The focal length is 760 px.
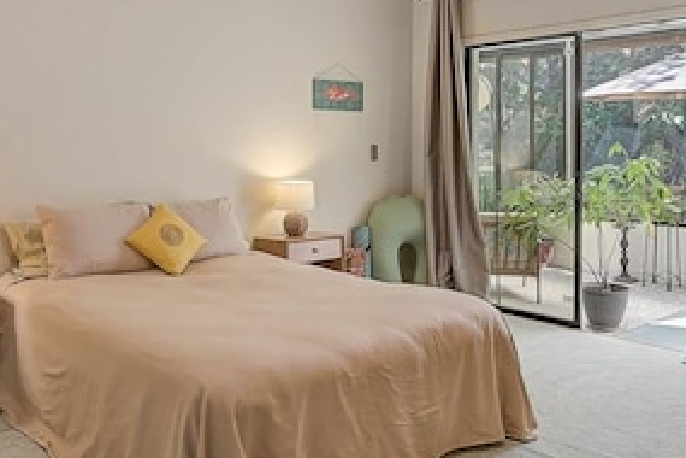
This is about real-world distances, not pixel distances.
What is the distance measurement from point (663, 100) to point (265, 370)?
5.78 metres

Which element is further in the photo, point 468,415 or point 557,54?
point 557,54

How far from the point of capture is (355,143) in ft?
19.1

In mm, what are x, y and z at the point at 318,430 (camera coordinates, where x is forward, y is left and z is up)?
(2664, 88, -675)

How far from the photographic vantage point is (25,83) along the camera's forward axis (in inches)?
159

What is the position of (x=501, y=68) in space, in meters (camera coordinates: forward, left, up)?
(5.67, -1.19, 1.22)

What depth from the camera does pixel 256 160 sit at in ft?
17.0

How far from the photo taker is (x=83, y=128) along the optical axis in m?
4.29

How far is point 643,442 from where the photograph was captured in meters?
3.41

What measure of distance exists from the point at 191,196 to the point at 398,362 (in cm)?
237

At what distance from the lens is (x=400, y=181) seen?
6210 mm

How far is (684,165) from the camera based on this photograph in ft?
23.1

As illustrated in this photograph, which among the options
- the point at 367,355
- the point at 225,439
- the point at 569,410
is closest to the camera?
the point at 225,439

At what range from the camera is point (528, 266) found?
577 cm

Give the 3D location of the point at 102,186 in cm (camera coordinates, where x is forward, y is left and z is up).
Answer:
(441, 143, 26)

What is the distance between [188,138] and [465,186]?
2.15 m

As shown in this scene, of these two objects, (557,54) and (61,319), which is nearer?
(61,319)

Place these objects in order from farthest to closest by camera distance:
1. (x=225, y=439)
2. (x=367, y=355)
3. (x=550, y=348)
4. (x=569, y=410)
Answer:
(x=550, y=348) → (x=569, y=410) → (x=367, y=355) → (x=225, y=439)

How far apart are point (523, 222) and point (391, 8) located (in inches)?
78.0

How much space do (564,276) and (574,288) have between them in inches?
21.0

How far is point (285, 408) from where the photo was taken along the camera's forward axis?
2.54 m

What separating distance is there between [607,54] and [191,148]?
15.2 ft

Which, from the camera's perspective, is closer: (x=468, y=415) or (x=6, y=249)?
(x=468, y=415)
